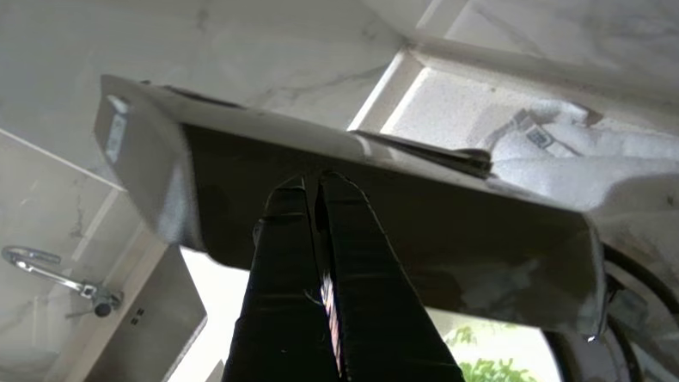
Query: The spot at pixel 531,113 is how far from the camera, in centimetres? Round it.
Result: About 65cm.
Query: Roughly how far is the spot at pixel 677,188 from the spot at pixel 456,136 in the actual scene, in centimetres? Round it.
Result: About 30cm.
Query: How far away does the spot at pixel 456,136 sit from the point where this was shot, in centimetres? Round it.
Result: About 75cm.
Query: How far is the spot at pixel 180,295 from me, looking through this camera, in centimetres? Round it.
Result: About 157cm.
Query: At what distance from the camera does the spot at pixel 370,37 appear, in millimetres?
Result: About 850mm.
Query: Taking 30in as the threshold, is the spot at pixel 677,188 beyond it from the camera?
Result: No.
